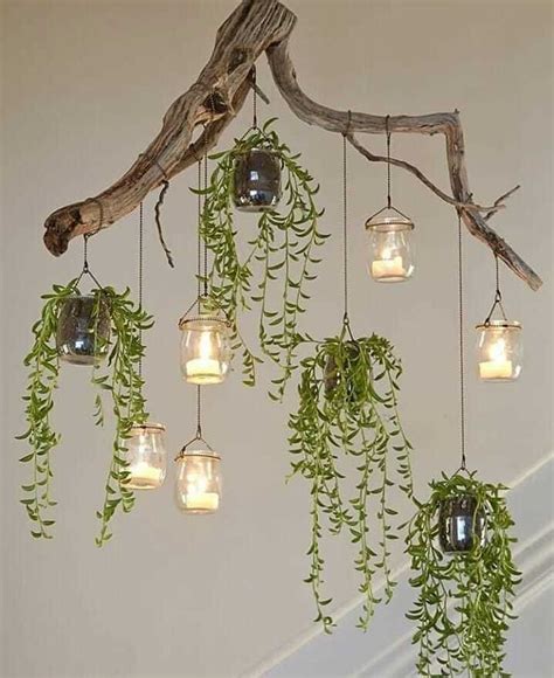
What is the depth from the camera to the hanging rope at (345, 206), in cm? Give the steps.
Opposite edges: (348, 112), (346, 327)
True span across the view ~ 38.6 cm
Span in pixels = sqrt((348 - 346)**2 + (327 - 112)**2) = 215 px
Focal length ~ 2060 px
Depth = focal length * true span / span in pixels = 2060 * 38.6 / 215 = 369.8 cm
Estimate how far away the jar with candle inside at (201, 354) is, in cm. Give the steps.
Opposite edges: (204, 314), (204, 385)
True span across the view ~ 9.9 cm
Span in pixels = 385 - 314 = 71 px
Depth = focal length * true span / span in pixels = 2060 * 9.9 / 71 = 287.2 cm
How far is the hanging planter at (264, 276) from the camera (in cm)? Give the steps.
Opposite edges: (255, 128), (278, 400)
True span across the view ~ 37.3 cm
Span in pixels = sqrt((278 - 255)**2 + (400 - 128)**2) = 273 px
Depth = focal length * true span / span in pixels = 2060 * 37.3 / 273 = 281.5 cm
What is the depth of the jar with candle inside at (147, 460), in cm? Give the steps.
Opposite edges: (148, 423), (143, 489)
True span across the view ~ 9.6 cm
Span in pixels = sqrt((148 - 143)**2 + (489 - 423)**2) = 66 px
Depth = focal length * true span / span in pixels = 2060 * 9.6 / 66 = 299.6 cm
